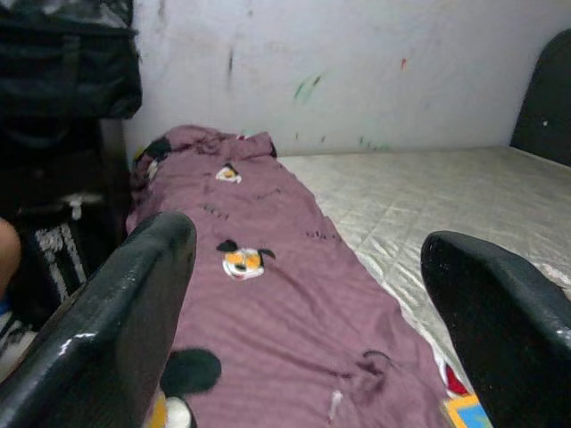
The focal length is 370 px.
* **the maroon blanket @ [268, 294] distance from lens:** 0.666 m
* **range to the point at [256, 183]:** 1.113 m
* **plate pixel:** Not in frame
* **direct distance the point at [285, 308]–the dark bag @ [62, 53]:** 0.744 m
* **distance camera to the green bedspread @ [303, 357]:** Not in frame
